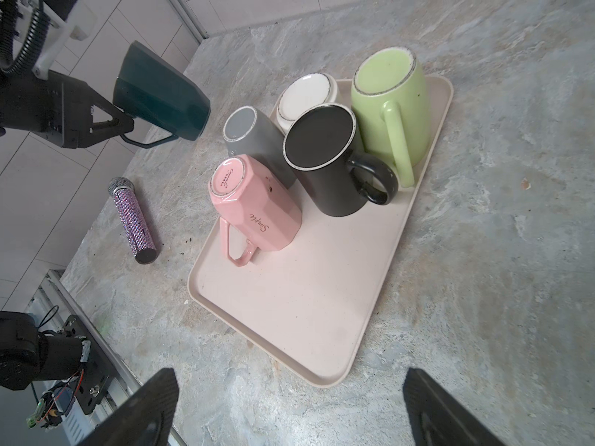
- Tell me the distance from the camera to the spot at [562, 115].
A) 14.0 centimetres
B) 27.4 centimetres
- B) 27.4 centimetres
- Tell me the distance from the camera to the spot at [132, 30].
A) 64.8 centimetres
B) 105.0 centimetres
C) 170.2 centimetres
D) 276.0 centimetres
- A) 64.8 centimetres
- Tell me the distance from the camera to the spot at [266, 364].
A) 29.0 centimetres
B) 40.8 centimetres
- A) 29.0 centimetres
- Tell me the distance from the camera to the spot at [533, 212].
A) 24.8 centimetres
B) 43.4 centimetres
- A) 24.8 centimetres
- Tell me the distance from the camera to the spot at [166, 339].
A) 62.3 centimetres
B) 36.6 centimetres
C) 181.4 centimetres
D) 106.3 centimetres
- B) 36.6 centimetres
